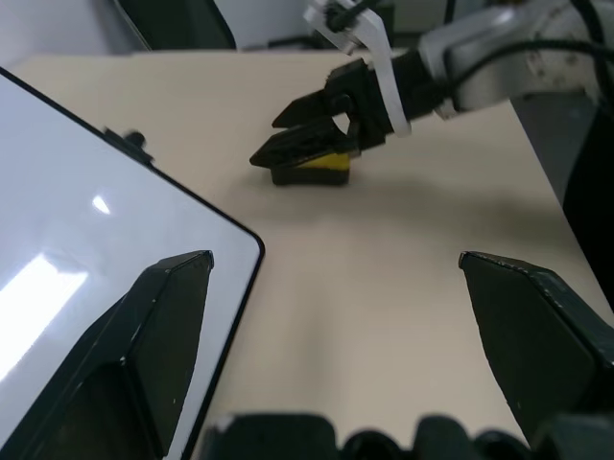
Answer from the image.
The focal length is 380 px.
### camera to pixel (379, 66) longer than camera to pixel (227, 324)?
yes

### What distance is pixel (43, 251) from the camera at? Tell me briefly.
That's 18.1 cm.

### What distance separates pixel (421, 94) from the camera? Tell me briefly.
I'd say 27.6 cm.

